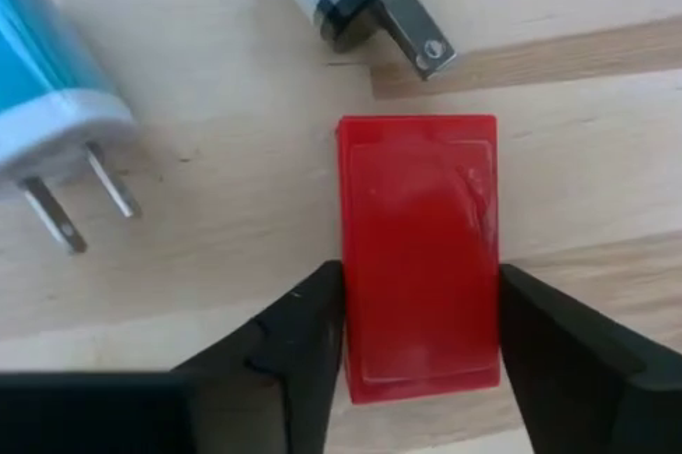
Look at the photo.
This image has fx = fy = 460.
Which one is farther, camera-wise: the red flat rectangle at (418, 232) or the teal plug-in charger at (6, 78)?
[a] the red flat rectangle
[b] the teal plug-in charger
a
Hey, how wide's the red flat rectangle at (418, 232)?
[a] 1.8 cm
[b] 3.3 cm
[c] 0.9 cm
b
The red flat rectangle at (418, 232) — how long is it?
[a] 12.8 cm
[b] 27.2 cm
[c] 57.8 cm
[d] 6.0 cm
d
